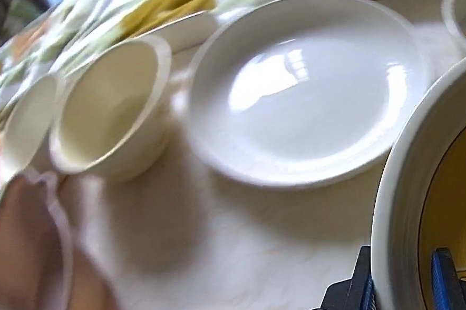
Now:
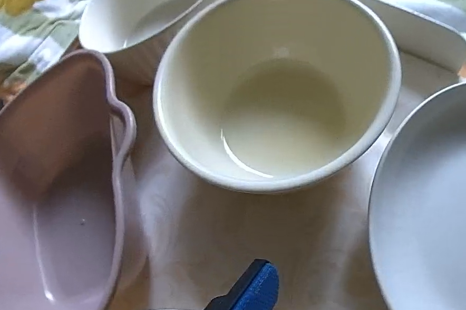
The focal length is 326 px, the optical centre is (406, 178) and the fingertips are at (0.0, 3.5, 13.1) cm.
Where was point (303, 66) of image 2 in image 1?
[130, 99]
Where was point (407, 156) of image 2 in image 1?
[204, 100]
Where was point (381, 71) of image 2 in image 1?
[156, 64]
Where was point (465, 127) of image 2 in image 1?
[237, 60]
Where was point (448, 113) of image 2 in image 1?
[218, 61]
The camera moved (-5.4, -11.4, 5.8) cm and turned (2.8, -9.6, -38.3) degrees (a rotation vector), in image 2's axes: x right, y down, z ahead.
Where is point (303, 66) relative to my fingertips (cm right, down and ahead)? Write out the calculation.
Match in image 1: (130, 99)
Lens distortion: too large to triangulate
Estimated depth ≈ 18.0 cm
Right of the camera ≈ -6.2 cm
Down from the camera ≈ -6.7 cm
Offset = (right, down, depth) - fingertips = (-6.2, -6.7, 18.0) - (0.0, 3.5, 13.1) = (-6.2, -10.2, 4.9) cm
If I closed now, would that point be between the fingertips? no
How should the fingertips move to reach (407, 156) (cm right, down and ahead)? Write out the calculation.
Match in image 1: (204, 100)
Lens distortion: too large to triangulate
Estimated depth ≈ 17.7 cm
Right of the camera = (x - centre x) × depth / focal length = (407 - 406) × 17.7 / 326 = 0.1 cm
Down from the camera = (y - centre y) × depth / focal length = (156 - 178) × 17.7 / 326 = -1.2 cm
Offset = (right, down, depth) - fingertips = (0.1, -1.2, 17.7) - (0.0, 3.5, 13.1) = (0.1, -4.7, 4.6) cm
If I closed now, would that point be between the fingertips? no
